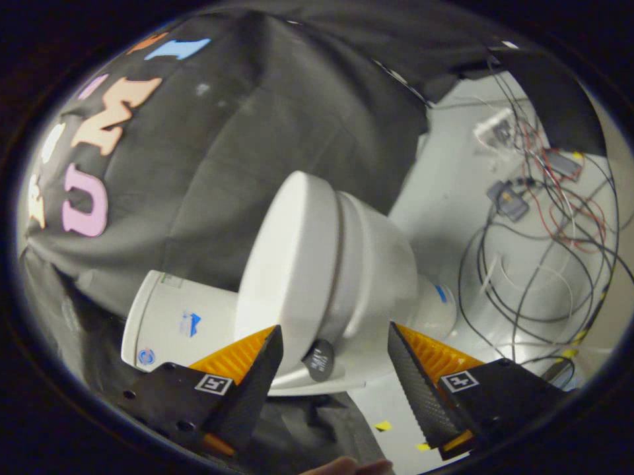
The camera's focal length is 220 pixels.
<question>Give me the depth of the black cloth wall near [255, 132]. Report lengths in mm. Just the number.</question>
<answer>595</answer>
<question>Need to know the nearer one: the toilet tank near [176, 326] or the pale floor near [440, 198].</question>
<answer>toilet tank</answer>
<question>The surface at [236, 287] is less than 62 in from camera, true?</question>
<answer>yes</answer>
